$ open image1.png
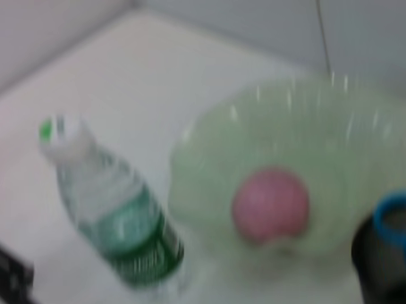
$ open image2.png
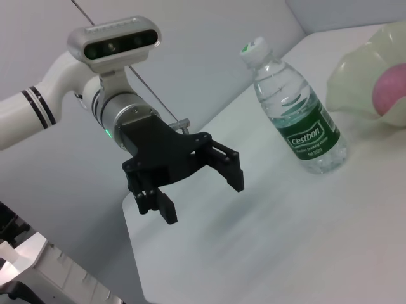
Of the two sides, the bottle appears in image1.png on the left.
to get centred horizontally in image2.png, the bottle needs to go left.
